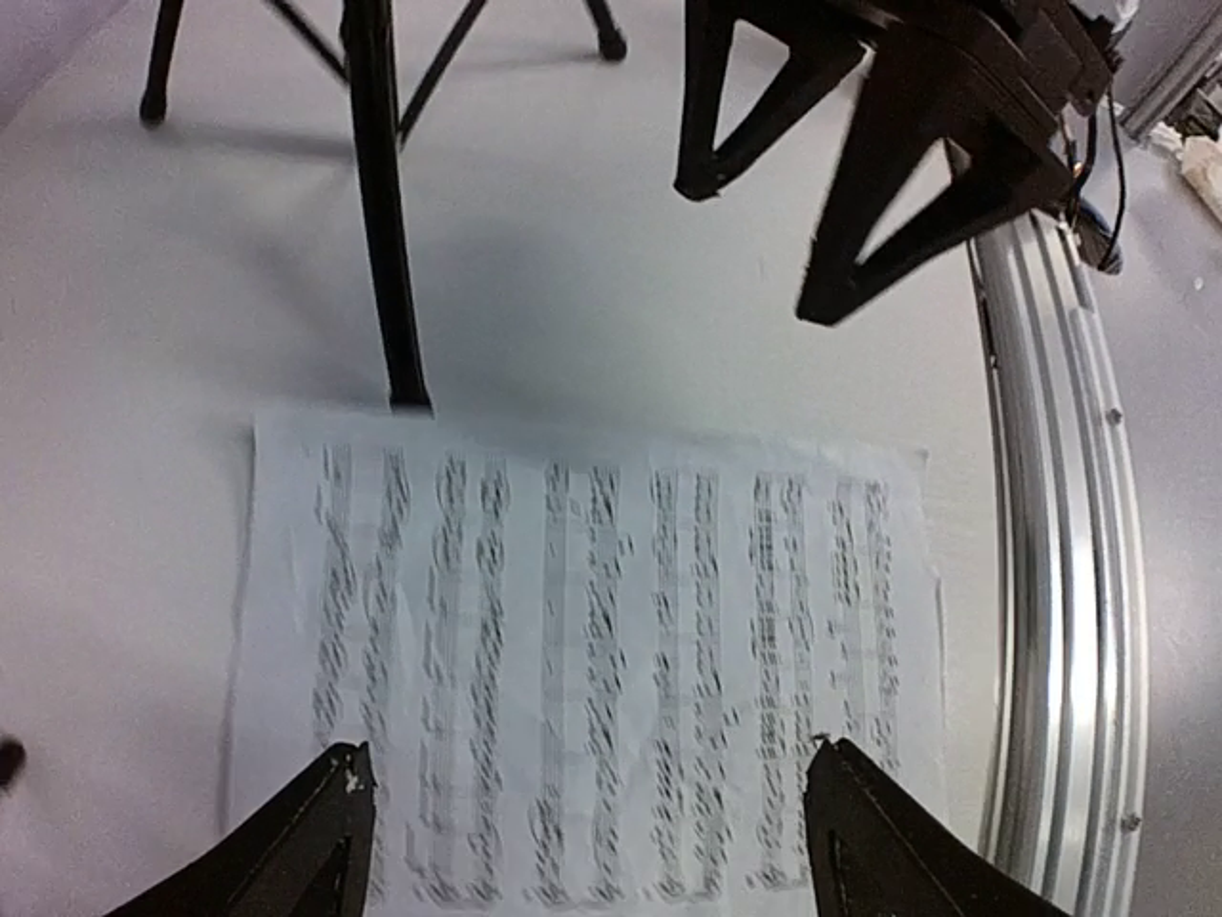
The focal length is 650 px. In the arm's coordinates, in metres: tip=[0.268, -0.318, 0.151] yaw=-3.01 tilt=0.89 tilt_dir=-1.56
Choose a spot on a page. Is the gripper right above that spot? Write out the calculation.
Page: at (592, 640)
Spot straight below the gripper: (536, 754)
Error right in the image ~ 0.021 m
Error up in the image ~ 0.044 m
Image right, in the arm's axes = (cos(yaw), sin(yaw)) = (cos(-3.01), sin(-3.01)) = (-0.991, -0.131)
Image up, in the arm's axes = (-sin(yaw), cos(yaw)) = (0.131, -0.991)
Move = error right * image right + error up * image up = 0.021 * (-0.991, -0.131) + 0.044 * (0.131, -0.991) = (-0.015, -0.046) m
Target = tip + move = (0.268, -0.318) + (-0.015, -0.046) = (0.253, -0.364) m
Distance to move = sqrt((-0.015)**2 + (-0.046)**2) = 0.048 m
Lined up (within 0.02 m)? 0.048 >= 0.02, so no
